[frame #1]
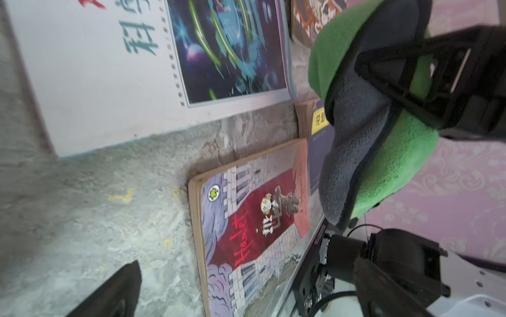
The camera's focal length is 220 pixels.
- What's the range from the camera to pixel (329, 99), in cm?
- 20.3 cm
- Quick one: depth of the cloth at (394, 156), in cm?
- 18.5 cm
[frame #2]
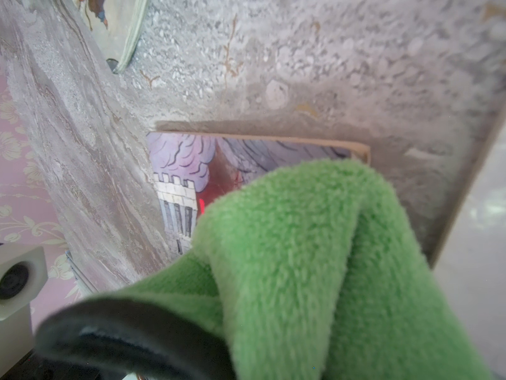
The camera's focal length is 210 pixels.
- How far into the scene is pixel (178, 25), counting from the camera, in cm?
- 10.6 cm
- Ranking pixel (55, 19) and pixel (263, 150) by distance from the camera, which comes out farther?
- Pixel (55, 19)
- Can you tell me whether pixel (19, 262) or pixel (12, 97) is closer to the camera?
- Pixel (19, 262)
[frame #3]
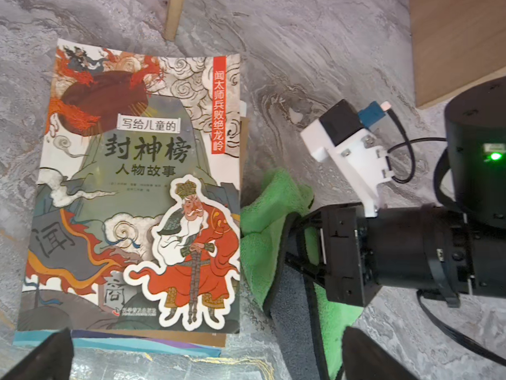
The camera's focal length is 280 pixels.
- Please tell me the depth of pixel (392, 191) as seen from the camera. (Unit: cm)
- 42.5 cm
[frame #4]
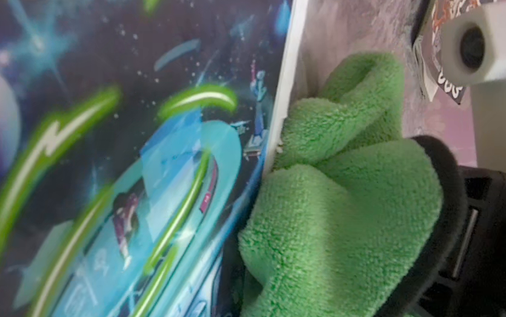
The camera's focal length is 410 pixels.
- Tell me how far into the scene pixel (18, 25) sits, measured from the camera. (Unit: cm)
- 6.9 cm
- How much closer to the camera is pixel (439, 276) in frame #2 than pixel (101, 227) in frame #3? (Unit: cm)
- 15.0 cm
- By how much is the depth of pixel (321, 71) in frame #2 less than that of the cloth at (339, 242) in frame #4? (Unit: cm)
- 10.0 cm
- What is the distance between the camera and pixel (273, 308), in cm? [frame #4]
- 16.8 cm
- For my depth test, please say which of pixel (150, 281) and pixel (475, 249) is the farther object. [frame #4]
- Pixel (475, 249)
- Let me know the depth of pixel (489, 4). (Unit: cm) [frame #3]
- 39.6 cm
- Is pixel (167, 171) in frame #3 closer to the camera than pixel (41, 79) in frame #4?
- No
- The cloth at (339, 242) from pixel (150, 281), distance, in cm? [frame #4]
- 7.7 cm
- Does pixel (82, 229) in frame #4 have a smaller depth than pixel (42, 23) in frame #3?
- Yes
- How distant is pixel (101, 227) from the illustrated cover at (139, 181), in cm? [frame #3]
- 4.7 cm
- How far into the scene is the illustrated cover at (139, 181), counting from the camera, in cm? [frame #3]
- 23.0 cm
